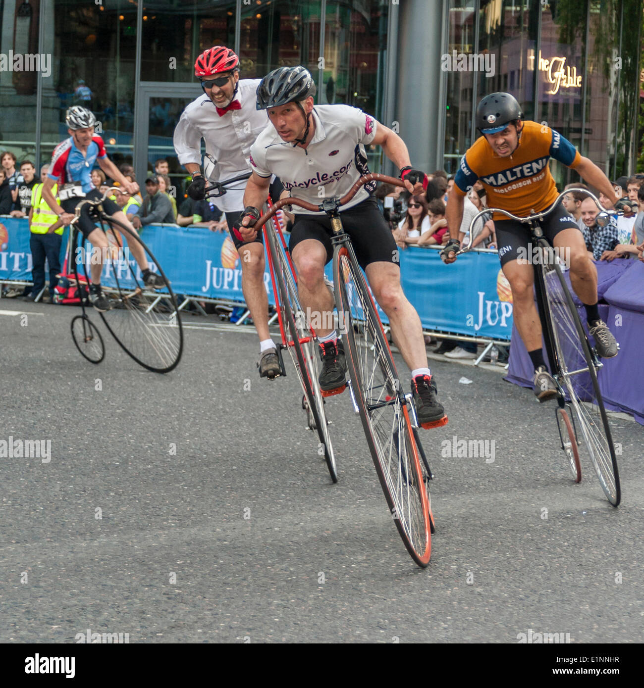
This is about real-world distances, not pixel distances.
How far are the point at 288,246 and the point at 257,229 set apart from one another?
1.07 m

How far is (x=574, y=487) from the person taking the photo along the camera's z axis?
253 inches

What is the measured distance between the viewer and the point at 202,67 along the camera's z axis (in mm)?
6859

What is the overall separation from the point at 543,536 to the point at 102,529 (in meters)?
2.34

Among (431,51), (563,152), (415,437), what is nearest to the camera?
(415,437)

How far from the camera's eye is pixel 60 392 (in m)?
9.09

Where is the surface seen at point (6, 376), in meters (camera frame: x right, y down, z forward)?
(-3.04, 0.31, 9.73)

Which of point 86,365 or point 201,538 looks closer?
point 201,538

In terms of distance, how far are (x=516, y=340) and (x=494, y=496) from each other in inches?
171

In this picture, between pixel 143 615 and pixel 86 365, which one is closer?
pixel 143 615

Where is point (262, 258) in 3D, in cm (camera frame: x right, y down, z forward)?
(-41, -59, 702)

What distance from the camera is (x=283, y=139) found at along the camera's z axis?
5.25 meters

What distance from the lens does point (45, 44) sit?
2345cm

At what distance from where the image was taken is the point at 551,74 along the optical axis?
23.9 meters

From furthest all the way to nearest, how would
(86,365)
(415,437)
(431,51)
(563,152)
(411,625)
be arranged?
(431,51), (86,365), (563,152), (415,437), (411,625)

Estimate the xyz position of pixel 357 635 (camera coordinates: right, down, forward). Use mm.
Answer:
(140, 1152, 3992)

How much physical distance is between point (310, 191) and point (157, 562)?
2.13 metres

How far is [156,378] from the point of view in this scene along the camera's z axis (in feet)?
32.5

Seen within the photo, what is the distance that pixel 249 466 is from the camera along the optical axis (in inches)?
267

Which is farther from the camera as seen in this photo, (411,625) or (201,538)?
(201,538)

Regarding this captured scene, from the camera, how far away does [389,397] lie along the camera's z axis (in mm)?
4934

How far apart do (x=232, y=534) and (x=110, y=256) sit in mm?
4962

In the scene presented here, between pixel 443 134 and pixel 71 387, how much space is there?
14503 mm
